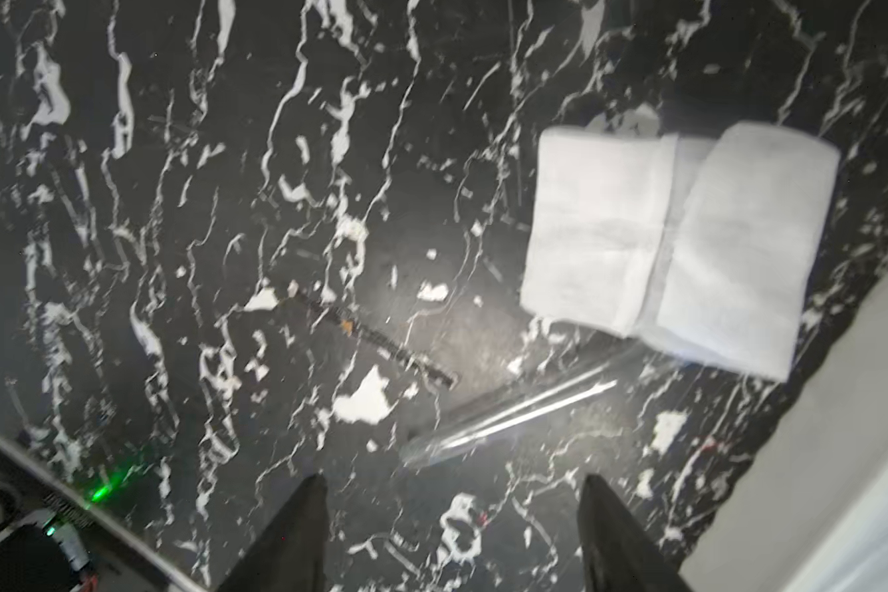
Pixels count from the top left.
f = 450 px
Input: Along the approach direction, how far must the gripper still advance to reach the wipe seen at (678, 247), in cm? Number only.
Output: 8.1
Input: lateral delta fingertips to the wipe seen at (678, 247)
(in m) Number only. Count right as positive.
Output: 0.080
